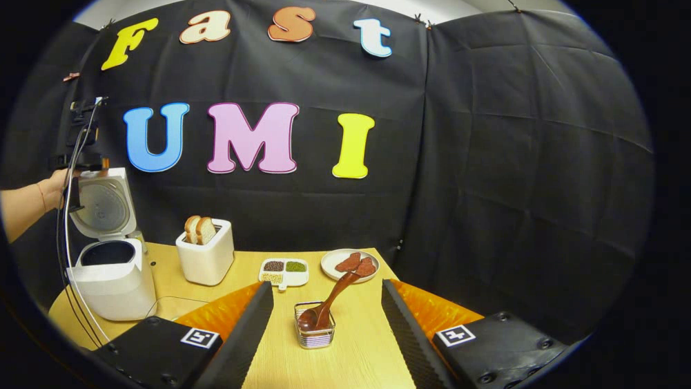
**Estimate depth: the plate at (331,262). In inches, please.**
29.1 inches

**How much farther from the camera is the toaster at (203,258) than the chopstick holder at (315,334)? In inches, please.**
5.0 inches

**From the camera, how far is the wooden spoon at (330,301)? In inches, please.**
15.9 inches

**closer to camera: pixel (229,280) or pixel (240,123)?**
pixel (229,280)

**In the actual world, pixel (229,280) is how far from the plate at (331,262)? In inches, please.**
13.8 inches

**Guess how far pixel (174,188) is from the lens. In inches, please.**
27.8 inches

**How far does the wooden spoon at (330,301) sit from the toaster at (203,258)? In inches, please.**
14.2 inches

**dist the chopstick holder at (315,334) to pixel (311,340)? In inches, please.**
1.1 inches

